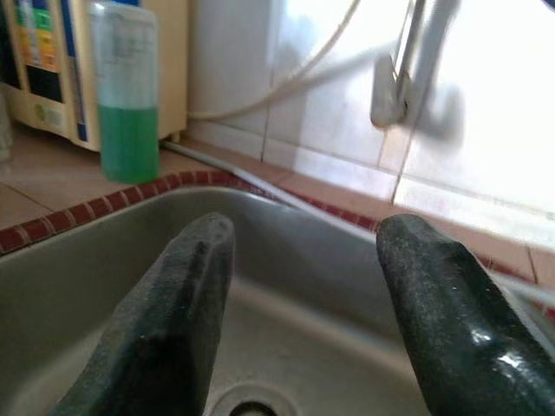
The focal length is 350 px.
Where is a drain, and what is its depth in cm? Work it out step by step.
Pixel: (245, 399)
Edge pixels: (218, 400), (287, 400)
Apparent span = 287 - 218 = 69 px
Real span ≈ 6.8 cm
Depth = focal length * real span / apparent span = 350 * 6.8 / 69 = 34.5 cm
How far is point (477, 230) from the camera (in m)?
0.386
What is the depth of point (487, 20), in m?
0.333
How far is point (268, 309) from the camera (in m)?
0.438
